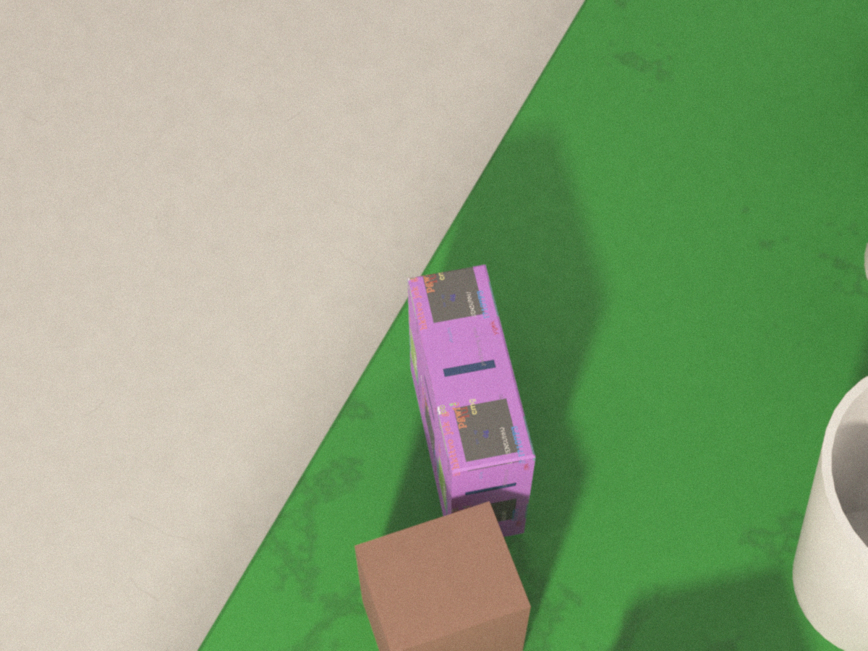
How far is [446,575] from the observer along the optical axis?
0.492 m

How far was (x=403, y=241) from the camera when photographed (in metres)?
1.475

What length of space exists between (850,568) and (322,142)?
1.126 metres

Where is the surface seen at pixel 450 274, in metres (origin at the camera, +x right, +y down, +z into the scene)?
(0.006, -0.018, 0.529)

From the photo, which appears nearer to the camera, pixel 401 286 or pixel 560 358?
pixel 560 358

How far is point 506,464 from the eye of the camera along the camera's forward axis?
0.497 meters

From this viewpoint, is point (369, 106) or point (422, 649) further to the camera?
point (369, 106)

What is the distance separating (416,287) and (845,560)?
0.173m

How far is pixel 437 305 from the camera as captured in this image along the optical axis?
1.717 ft

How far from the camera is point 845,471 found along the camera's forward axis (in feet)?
1.726

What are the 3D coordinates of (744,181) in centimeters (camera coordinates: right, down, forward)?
(13.4, -6.2, 63.7)

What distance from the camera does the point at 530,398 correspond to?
588mm

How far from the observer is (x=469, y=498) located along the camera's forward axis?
0.517 metres

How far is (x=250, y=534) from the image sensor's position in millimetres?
1328

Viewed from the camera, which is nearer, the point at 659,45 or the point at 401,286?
the point at 659,45

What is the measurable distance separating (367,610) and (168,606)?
0.800m

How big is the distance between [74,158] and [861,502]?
3.711 feet

